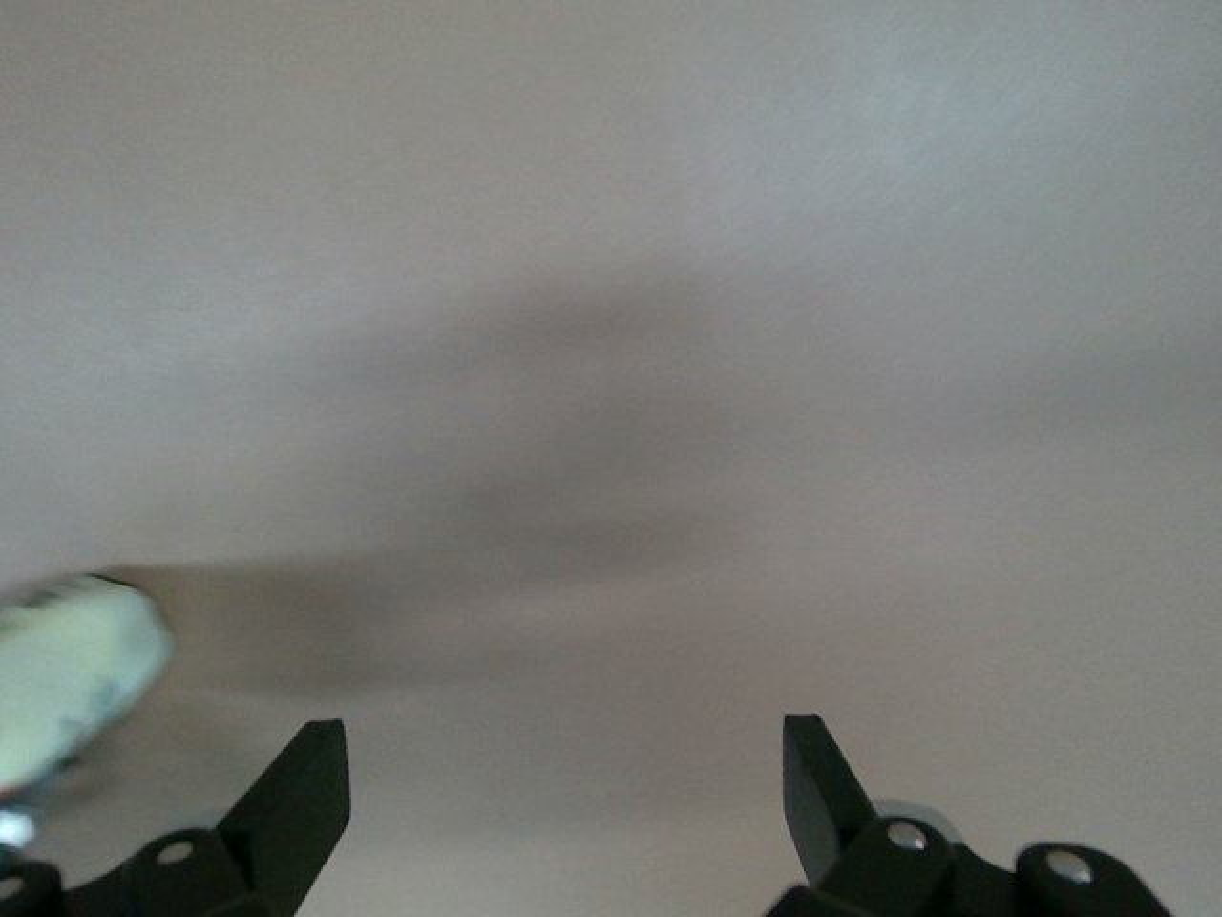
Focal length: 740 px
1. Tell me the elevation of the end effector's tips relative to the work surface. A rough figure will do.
~8 inches
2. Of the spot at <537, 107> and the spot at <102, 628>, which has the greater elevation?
the spot at <102, 628>
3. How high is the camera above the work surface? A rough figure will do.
~13 inches
